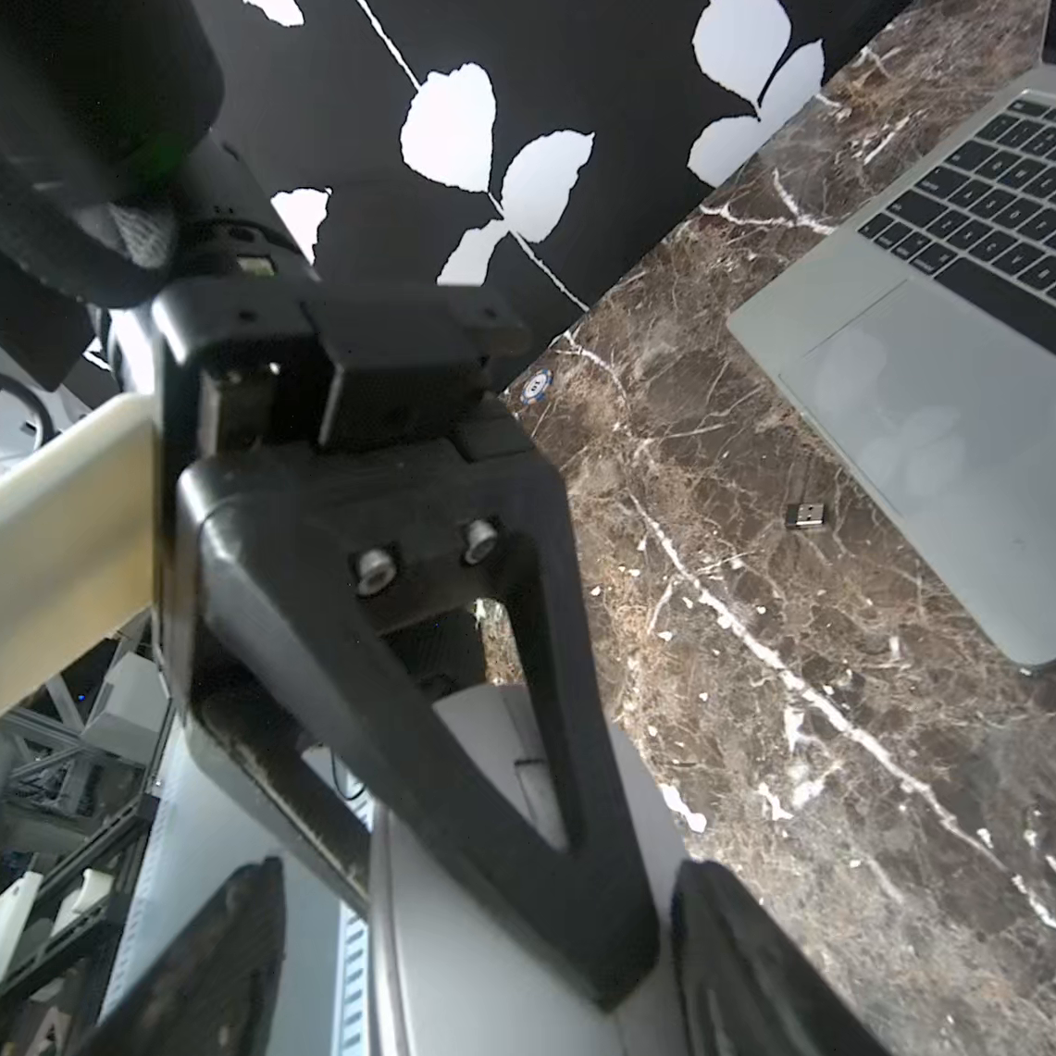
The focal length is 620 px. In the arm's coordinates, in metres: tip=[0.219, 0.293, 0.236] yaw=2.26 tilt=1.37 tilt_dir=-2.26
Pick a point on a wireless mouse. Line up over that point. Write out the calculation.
Wireless mouse: at (482, 969)
Going straight down, the gripper lands at: (473, 887)
Gap right in the image ≈ 0.006 m
Gap up in the image ≈ -0.011 m
Image right, in the arm's axes = (cos(yaw), sin(yaw)) = (cos(2.26), sin(2.26)) = (-0.636, 0.772)
Image up, in the arm's axes = (-sin(yaw), cos(yaw)) = (-0.772, -0.636)
Move = gap right * image right + gap up * image up = 0.006 * (-0.636, 0.772) + (-0.011) * (-0.772, -0.636) = (0.005, 0.012) m
Goal = tip + move = (0.219, 0.293) + (0.005, 0.012) = (0.224, 0.305) m
Length of the move = sqrt(0.005^2 + 0.012^2) = 0.013 m
Lined up before the move (within 0.02 m)? 0.013 < 0.02, so yes
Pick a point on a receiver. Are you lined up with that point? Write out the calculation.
Receiver: at (805, 515)
Going straight down, the gripper lands at: (473, 887)
Gap right in the image ≈ 0.049 m
Gap up in the image ≈ 0.224 m
Image right, in the arm's axes = (cos(yaw), sin(yaw)) = (cos(2.26), sin(2.26)) = (-0.636, 0.772)
Image up, in the arm's axes = (-sin(yaw), cos(yaw)) = (-0.772, -0.636)
Move = gap right * image right + gap up * image up = 0.049 * (-0.636, 0.772) + 0.224 * (-0.772, -0.636) = (-0.204, -0.105) m
Goal = tip + move = (0.219, 0.293) + (-0.204, -0.105) = (0.015, 0.188) m
Length of the move = sqrt((-0.204)^2 + (-0.105)^2) = 0.229 m
Lined up (within 0.02 m)? 0.229 >= 0.02, so no
